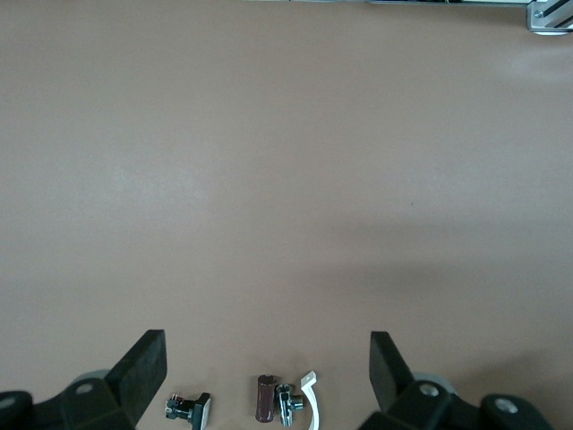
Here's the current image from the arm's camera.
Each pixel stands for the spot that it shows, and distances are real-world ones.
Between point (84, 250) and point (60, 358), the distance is 171 millimetres.
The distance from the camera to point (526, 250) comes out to 558 millimetres.
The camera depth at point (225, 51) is 519 millimetres.
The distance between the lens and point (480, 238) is 553 millimetres.
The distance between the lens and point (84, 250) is 521 millimetres.
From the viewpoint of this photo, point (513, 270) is 558 millimetres away.
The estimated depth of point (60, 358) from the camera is 525 millimetres.
